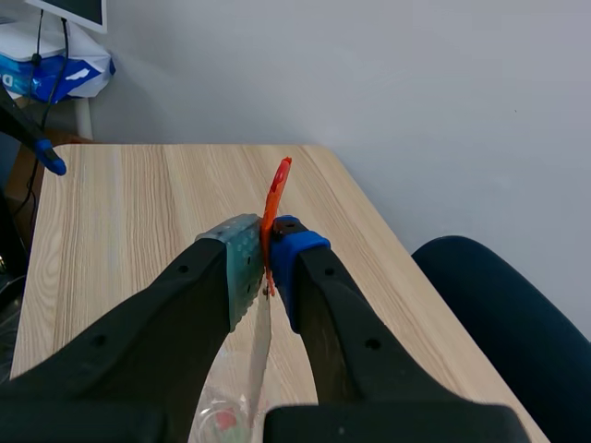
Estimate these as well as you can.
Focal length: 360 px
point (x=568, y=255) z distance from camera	90 centimeters
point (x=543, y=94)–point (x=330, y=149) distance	45 centimeters
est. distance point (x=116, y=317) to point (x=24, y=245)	128 centimeters
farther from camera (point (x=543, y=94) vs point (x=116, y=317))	Point (x=543, y=94)
